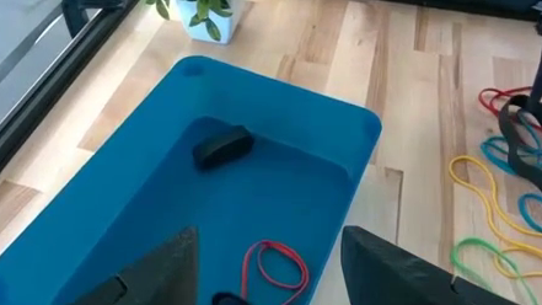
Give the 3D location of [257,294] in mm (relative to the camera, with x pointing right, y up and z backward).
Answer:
(-11, -106, -292)

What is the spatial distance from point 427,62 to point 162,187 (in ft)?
1.076

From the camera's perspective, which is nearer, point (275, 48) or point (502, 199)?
point (502, 199)

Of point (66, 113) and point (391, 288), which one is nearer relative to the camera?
point (391, 288)

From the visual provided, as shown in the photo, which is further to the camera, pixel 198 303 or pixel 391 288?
pixel 198 303

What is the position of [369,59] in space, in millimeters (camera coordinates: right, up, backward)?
(111, 106, -473)

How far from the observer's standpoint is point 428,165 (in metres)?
0.380

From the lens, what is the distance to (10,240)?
310 mm

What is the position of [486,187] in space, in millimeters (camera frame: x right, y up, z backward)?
(189, -32, -367)

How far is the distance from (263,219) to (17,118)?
263mm

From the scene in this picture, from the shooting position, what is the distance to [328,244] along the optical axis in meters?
0.322

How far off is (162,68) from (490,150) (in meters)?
0.349

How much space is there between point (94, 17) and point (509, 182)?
488 millimetres

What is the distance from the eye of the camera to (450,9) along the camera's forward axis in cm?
53.9

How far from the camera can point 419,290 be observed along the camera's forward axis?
0.070 metres

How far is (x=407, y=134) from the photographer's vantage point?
403mm

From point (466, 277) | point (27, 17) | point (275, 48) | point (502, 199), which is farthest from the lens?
point (27, 17)

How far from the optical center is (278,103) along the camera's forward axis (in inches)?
14.15

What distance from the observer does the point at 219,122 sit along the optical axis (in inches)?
15.67

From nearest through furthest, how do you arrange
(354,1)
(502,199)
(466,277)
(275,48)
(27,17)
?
(466,277) < (502,199) < (275,48) < (354,1) < (27,17)

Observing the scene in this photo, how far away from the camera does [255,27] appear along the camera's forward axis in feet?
1.656

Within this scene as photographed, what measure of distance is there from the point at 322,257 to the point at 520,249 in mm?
159

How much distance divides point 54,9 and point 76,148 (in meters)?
2.063
